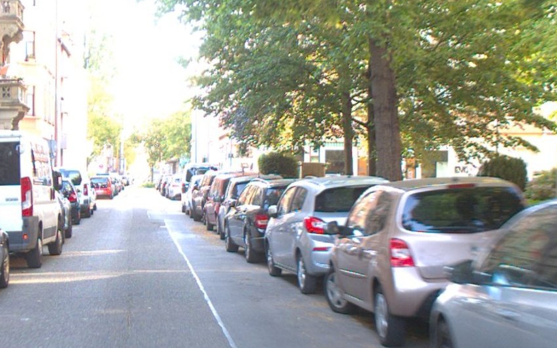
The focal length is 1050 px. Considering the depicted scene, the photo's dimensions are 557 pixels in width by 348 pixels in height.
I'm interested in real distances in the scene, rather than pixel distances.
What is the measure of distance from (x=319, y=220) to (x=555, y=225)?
8.25m

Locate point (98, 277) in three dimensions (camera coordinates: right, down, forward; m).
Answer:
(-2.61, 1.45, 15.19)

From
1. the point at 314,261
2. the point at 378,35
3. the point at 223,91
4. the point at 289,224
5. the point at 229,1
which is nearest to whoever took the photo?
the point at 314,261

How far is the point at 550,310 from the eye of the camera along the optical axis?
551 centimetres

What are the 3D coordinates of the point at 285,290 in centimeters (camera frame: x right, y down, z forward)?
(8, 148, 1407)

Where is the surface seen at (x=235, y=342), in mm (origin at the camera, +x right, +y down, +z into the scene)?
(-395, 1475, 9669)

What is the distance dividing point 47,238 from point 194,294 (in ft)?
17.4

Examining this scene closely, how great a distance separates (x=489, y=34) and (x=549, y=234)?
29.9 metres

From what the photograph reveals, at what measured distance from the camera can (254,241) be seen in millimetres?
19148

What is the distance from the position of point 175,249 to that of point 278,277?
5.94 metres

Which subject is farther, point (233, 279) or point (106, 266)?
point (106, 266)

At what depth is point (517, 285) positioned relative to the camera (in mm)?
6104

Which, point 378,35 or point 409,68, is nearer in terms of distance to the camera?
point 378,35

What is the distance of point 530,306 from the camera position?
18.7ft

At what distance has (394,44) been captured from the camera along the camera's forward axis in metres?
28.6

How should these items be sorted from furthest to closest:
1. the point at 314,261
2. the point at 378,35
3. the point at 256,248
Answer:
the point at 378,35, the point at 256,248, the point at 314,261

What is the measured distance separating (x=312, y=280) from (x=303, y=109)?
89.4 feet

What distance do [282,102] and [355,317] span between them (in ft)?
97.3

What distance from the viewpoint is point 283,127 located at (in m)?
42.4

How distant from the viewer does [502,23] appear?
1416 inches

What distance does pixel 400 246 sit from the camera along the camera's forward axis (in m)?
9.82

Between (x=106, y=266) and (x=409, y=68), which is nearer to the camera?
(x=106, y=266)

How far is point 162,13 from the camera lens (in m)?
29.1
